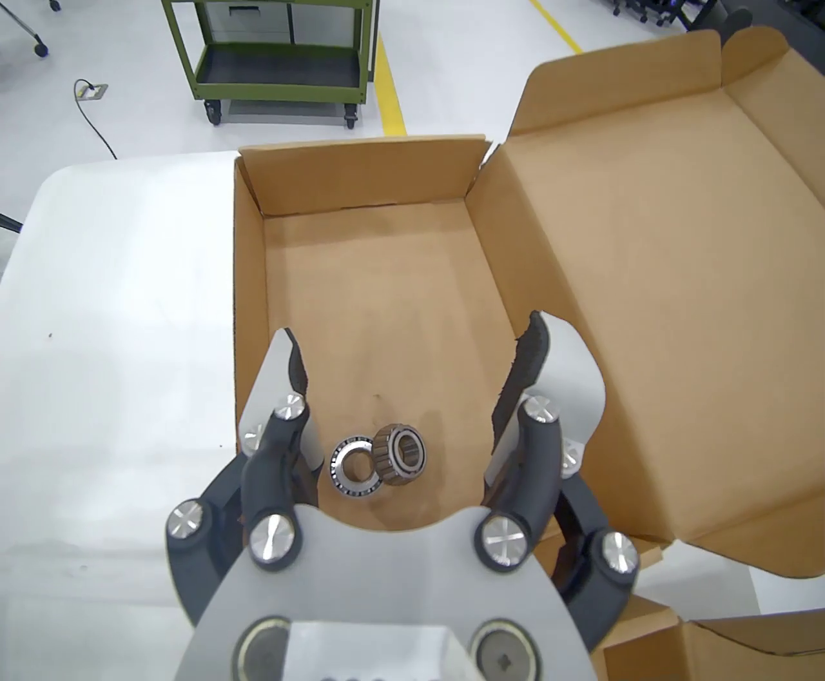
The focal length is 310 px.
How wide does the silver roller bearing near 399,453 measure?
[A] 3.4 cm
[B] 6.3 cm

A

